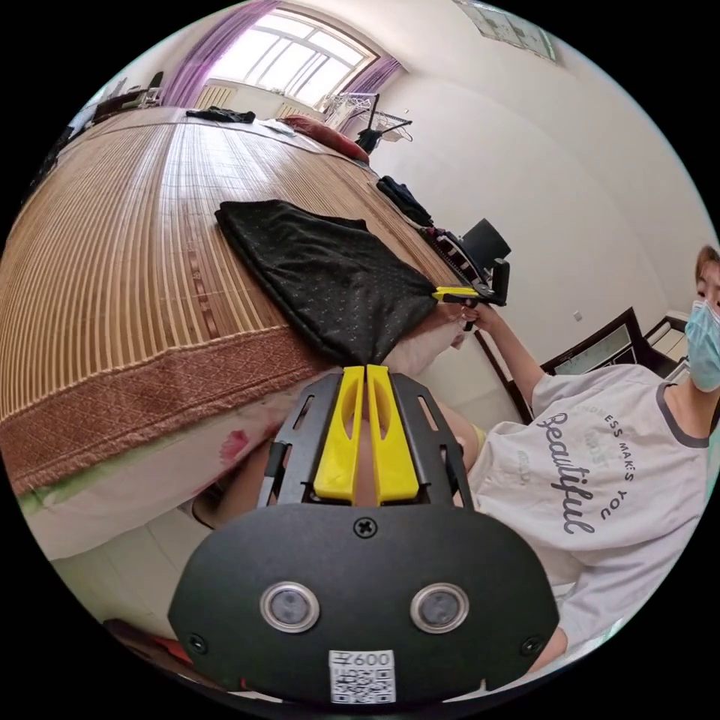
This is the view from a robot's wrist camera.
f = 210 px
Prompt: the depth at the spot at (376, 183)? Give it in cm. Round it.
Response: about 115 centimetres

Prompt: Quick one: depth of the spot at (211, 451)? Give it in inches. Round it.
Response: about 9 inches

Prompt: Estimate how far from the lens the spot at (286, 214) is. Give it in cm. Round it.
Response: about 44 centimetres

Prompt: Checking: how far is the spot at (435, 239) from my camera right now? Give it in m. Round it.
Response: about 1.17 metres

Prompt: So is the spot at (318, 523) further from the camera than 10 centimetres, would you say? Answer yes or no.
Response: no

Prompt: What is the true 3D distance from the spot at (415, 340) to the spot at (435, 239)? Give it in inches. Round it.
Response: about 39 inches

